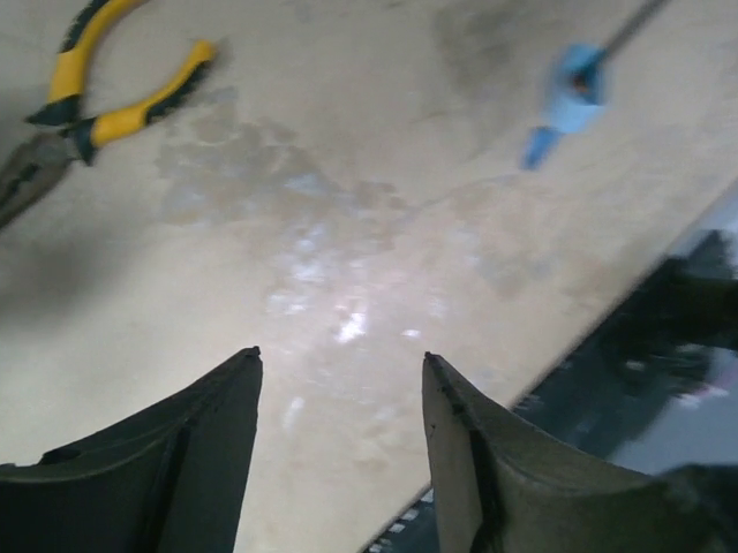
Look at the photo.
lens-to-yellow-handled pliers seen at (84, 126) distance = 25.8 centimeters
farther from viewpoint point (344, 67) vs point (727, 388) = point (727, 388)
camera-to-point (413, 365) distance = 36.7 centimeters
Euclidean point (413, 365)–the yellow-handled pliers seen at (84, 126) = 25.7 centimeters
